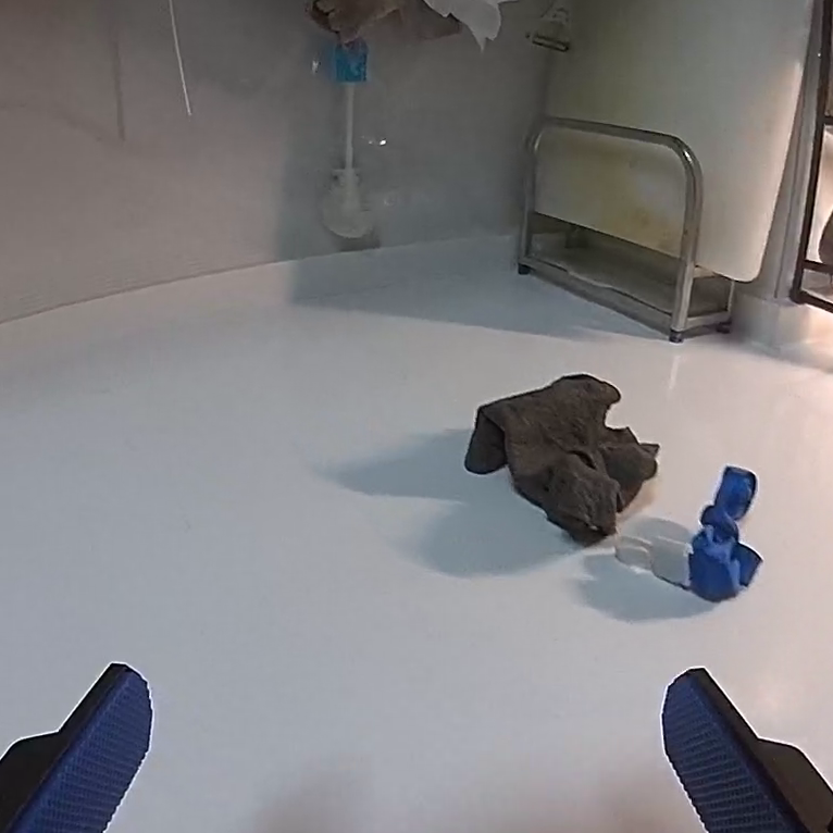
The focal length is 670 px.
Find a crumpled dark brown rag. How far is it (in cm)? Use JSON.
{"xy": [562, 456], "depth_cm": 30.0}
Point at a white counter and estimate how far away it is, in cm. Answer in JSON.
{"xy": [191, 542], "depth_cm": 29.3}
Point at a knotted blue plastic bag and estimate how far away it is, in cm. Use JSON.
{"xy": [722, 538], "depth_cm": 27.0}
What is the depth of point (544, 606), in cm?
26.0
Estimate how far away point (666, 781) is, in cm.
19.0
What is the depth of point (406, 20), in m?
0.468
